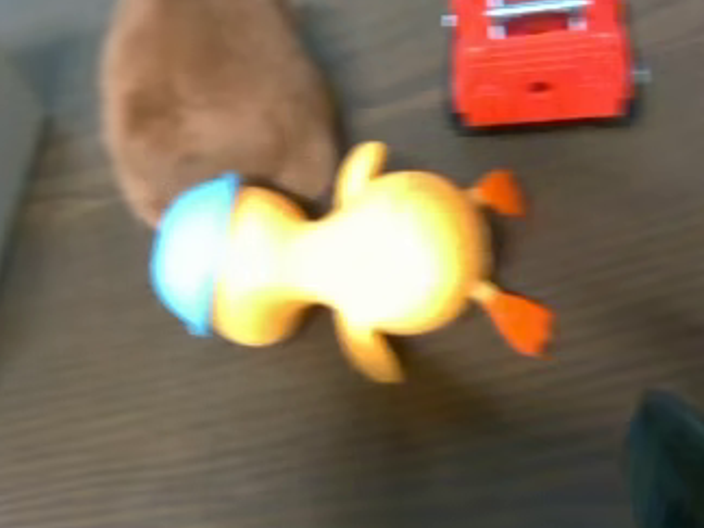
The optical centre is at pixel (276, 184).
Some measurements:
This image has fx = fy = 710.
1. Output the position of the brown plush minus the position of the fingertips, along camera axes x right, y down, z forward, in mm.
(-22, -68, 147)
2. camera frame is x right, y down, z forward. where is the red truck, in mm?
(89, -37, 231)
